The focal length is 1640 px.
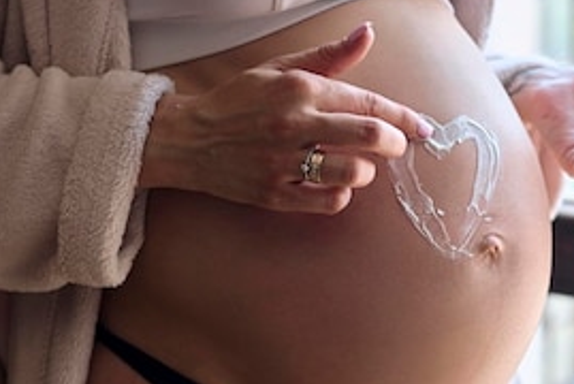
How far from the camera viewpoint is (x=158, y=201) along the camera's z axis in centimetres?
122

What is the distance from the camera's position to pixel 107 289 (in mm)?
1265

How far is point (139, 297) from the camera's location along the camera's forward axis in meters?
1.23

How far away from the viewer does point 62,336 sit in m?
1.25

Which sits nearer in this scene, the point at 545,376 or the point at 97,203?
the point at 97,203

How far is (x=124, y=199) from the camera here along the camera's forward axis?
3.78 ft

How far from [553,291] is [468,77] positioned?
543 mm

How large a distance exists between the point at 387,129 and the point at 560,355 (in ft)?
2.84

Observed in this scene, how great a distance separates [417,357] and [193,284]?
0.56 feet

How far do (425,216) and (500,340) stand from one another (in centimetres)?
11

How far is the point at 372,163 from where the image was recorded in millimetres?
1125

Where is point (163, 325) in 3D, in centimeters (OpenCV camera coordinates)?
(-9, 10, 122)

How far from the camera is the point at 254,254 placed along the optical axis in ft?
3.88

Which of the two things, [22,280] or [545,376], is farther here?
[545,376]

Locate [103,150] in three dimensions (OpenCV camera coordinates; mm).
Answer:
(-128, -29, 1150)

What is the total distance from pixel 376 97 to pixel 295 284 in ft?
0.49

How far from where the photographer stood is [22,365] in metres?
1.28

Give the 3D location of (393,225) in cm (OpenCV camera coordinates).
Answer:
(8, 2, 118)

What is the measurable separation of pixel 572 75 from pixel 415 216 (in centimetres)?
31

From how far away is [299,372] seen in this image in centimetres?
119
